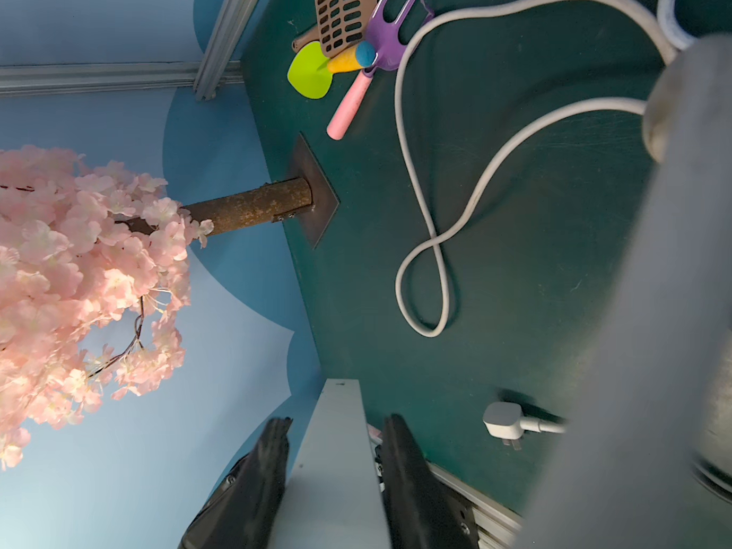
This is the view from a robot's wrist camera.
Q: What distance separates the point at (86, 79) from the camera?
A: 55 centimetres
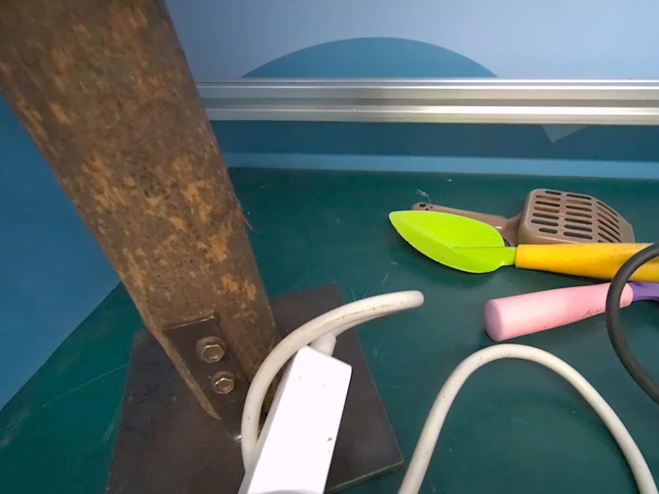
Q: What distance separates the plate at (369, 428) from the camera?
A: 18 centimetres
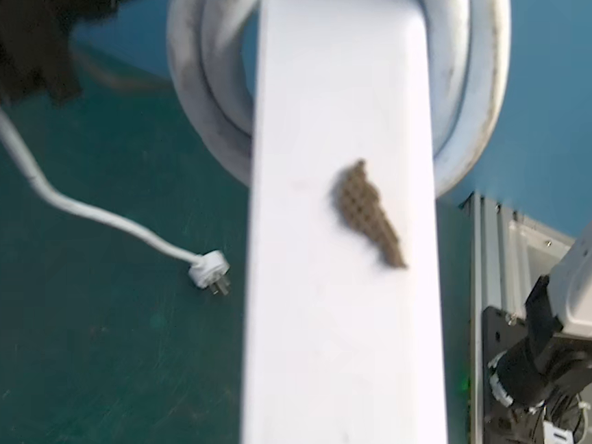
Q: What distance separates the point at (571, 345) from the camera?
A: 36 centimetres
